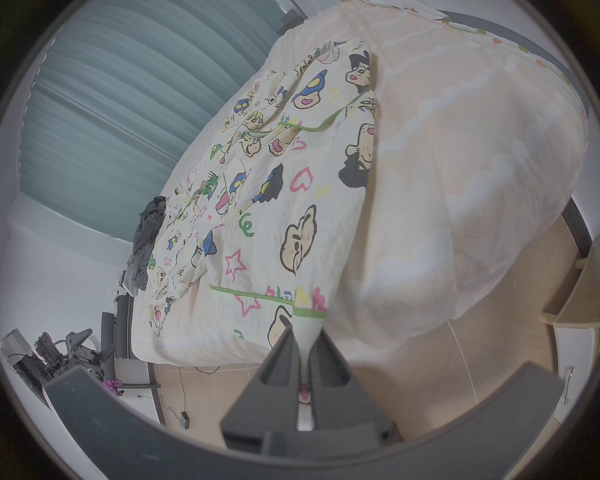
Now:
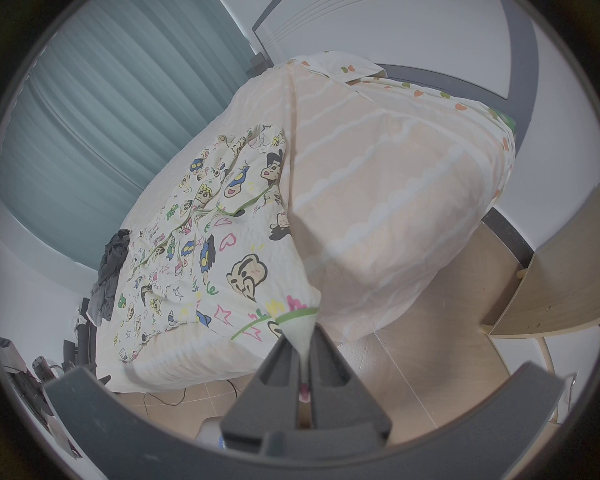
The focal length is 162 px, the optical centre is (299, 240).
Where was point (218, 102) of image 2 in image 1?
[251, 65]
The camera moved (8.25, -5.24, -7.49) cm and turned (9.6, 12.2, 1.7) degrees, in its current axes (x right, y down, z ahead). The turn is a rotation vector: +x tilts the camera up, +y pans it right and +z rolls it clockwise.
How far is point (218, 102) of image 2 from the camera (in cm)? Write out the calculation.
Match in image 1: (251, 65)
Lens distortion: too large to triangulate
Depth ≈ 111.5 cm
